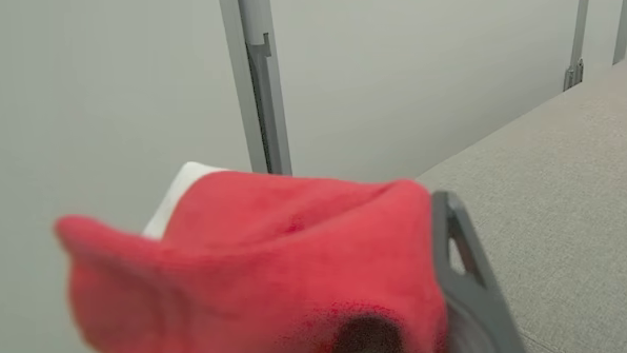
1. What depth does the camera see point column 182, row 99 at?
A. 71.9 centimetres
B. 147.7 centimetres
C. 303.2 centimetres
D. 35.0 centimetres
A. 71.9 centimetres
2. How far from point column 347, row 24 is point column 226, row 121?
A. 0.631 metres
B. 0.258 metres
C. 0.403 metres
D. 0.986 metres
B. 0.258 metres
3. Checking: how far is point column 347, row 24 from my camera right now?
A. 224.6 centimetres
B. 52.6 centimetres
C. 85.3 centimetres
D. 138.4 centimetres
C. 85.3 centimetres
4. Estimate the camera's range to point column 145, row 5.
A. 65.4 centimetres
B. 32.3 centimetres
A. 65.4 centimetres
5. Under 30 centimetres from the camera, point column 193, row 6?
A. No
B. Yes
A. No
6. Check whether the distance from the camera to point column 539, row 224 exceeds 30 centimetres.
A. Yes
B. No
A. Yes
